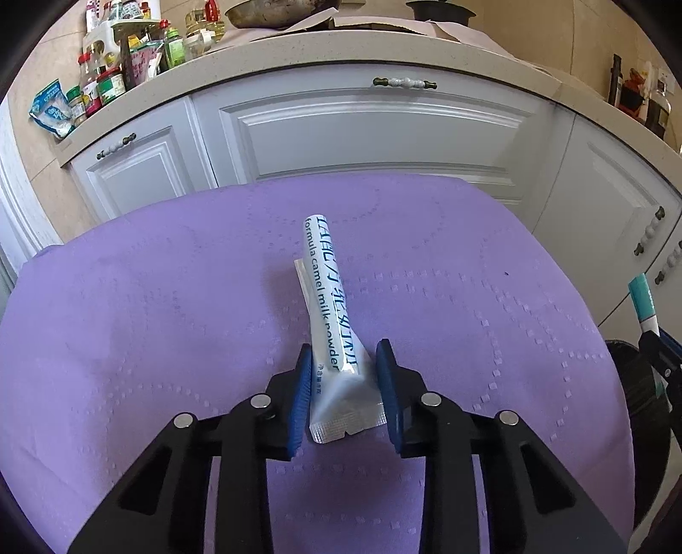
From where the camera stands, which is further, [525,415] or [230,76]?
[230,76]

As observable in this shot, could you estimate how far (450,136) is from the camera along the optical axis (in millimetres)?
446

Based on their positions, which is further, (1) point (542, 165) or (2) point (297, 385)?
(1) point (542, 165)

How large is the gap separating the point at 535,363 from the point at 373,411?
0.305 ft

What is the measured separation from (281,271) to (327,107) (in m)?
0.386

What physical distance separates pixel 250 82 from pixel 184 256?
362mm

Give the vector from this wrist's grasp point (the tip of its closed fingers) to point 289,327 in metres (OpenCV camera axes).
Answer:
(-0.029, -0.013, 0.004)

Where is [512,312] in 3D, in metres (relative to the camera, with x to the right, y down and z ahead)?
(0.099, 0.015, 0.132)

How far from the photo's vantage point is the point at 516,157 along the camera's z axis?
0.476 metres

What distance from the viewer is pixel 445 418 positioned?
0.067 m

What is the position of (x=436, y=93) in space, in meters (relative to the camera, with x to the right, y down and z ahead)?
(0.173, -0.364, 0.371)

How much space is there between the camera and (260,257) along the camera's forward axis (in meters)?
0.168

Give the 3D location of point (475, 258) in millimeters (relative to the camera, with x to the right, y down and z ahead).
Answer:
(88, -19, 161)

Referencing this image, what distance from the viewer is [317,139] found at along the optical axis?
43.7 centimetres

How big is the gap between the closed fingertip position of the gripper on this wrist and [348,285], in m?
0.040

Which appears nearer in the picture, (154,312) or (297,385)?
(297,385)

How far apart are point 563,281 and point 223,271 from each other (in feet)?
0.818

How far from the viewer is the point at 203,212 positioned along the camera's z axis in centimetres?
20.3

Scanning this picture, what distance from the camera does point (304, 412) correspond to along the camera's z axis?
87mm

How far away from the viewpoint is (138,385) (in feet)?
0.360

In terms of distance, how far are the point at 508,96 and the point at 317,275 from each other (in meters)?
0.581

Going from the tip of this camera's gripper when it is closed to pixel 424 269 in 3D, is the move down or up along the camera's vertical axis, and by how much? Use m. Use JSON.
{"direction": "up", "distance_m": 0.046}

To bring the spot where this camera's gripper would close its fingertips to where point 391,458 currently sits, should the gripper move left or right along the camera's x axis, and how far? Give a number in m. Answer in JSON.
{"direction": "right", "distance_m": 0.020}

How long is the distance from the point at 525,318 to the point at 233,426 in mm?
157

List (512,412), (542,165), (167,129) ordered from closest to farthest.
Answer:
(512,412) < (167,129) < (542,165)

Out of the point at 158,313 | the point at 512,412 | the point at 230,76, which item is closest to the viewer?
the point at 512,412

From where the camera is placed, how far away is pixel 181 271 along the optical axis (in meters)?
0.164
